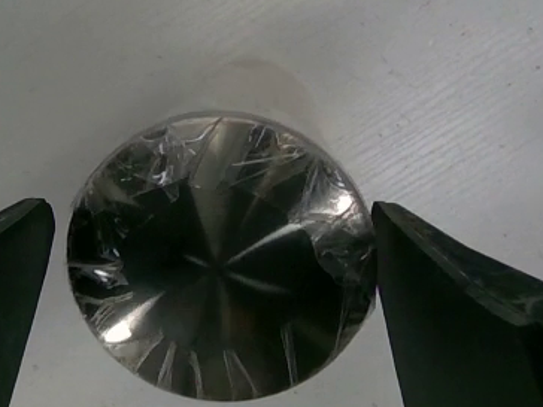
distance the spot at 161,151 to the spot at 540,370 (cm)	8
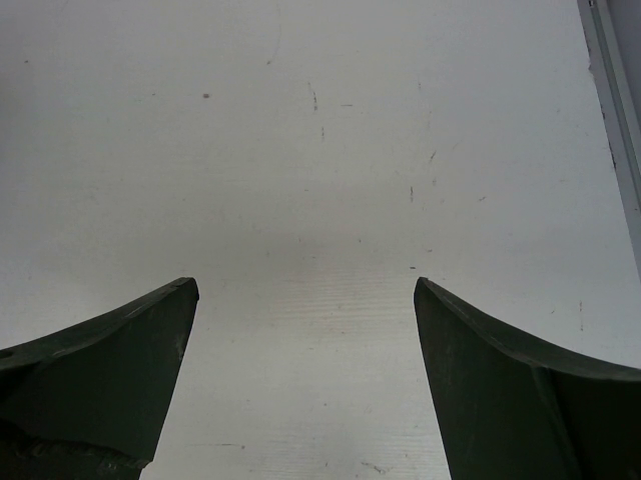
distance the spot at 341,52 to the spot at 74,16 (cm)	30
